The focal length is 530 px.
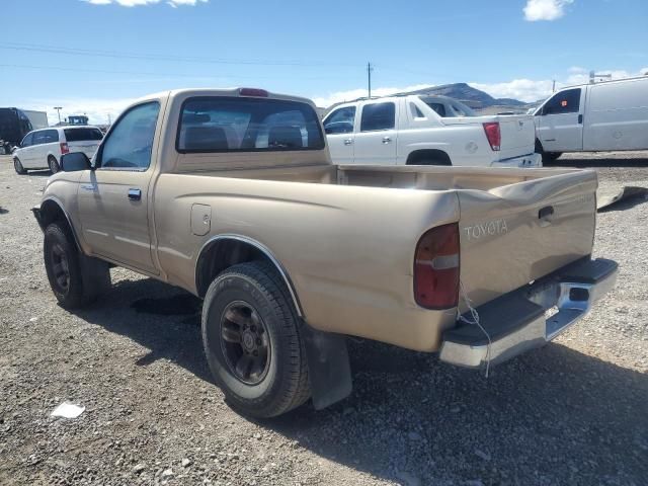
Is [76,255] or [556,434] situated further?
[76,255]

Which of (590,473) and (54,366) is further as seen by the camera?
(54,366)

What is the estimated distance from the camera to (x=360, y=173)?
468cm

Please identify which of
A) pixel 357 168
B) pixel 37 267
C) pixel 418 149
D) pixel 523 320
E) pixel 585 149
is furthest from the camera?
pixel 585 149

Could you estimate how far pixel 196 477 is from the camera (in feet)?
8.64

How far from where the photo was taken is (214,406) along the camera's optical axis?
3277 mm

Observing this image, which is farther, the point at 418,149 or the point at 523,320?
the point at 418,149

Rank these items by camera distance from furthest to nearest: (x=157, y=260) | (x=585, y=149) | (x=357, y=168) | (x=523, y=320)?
(x=585, y=149)
(x=357, y=168)
(x=157, y=260)
(x=523, y=320)

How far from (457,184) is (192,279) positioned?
207 cm

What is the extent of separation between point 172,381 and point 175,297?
5.95ft

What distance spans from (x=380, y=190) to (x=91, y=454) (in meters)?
2.08

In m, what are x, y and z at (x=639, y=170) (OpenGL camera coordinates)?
(7.32, 1.68, -12.23)

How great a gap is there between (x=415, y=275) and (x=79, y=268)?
367 cm

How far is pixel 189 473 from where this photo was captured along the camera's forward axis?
266cm

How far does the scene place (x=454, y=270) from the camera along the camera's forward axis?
2.30 metres

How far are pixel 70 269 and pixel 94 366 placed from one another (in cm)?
132

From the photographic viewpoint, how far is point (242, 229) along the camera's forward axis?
115 inches

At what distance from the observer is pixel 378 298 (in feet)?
7.77

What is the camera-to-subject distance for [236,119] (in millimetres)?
4156

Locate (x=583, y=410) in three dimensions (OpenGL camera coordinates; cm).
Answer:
(152, -98, -309)

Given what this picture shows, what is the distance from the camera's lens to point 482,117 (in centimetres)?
848

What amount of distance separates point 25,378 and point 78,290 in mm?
1271

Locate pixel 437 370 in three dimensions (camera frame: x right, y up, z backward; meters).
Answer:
(0.77, -0.86, -3.56)
